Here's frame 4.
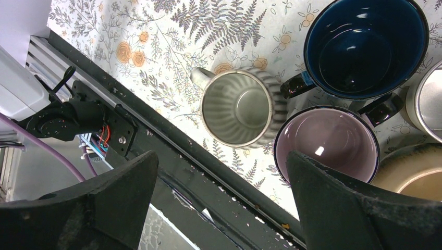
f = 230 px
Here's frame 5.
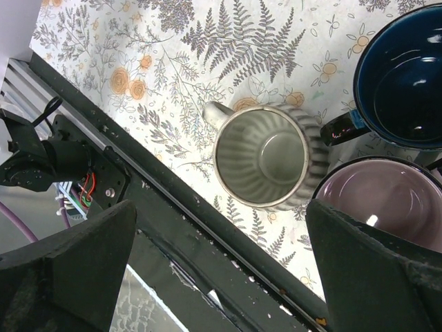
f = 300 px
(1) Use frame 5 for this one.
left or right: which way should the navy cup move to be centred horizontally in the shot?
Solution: left
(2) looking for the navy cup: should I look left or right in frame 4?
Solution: right
